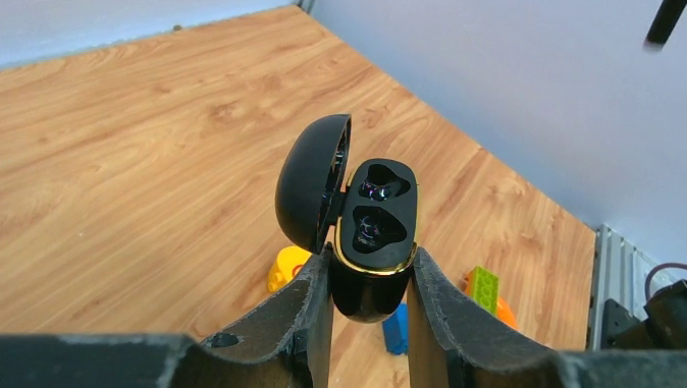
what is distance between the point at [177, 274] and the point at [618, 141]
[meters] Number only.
0.716
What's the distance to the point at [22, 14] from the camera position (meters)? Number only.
0.477
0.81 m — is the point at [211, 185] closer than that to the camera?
yes
